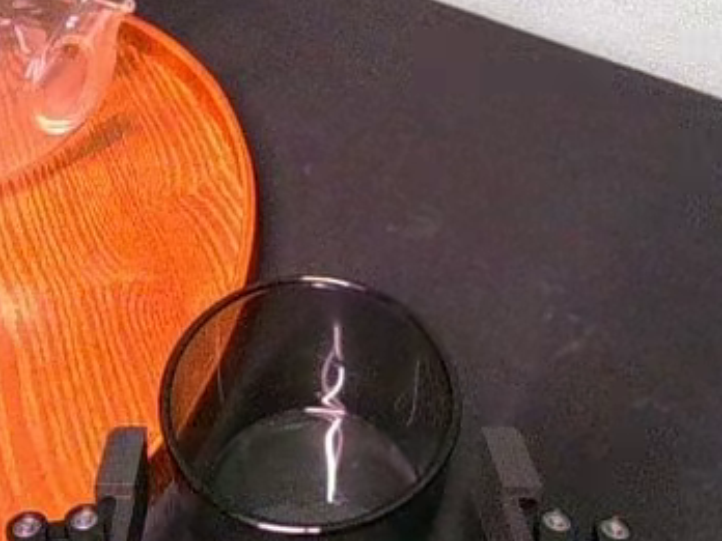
**Depth estimate for pixel x=594, y=303, please.**
Pixel x=594, y=303 has a depth from the camera of 27.5 centimetres.

**Depth estimate for pixel x=81, y=403, please.**
Pixel x=81, y=403 has a depth from the camera of 24.1 centimetres.

**Depth estimate for pixel x=536, y=382, please.**
Pixel x=536, y=382 has a depth from the camera of 25.4 centimetres.

**Depth estimate for pixel x=102, y=521, please.**
Pixel x=102, y=521 has a depth from the camera of 15.2 centimetres.

**Depth estimate for pixel x=401, y=206, please.**
Pixel x=401, y=206 has a depth from the camera of 30.3 centimetres.

**Depth estimate for pixel x=193, y=42, please.**
Pixel x=193, y=42 has a depth from the camera of 37.5 centimetres.

**Find the depth of pixel x=565, y=135.**
Relative to the camera, pixel x=565, y=135 sits at a depth of 33.1 centimetres.

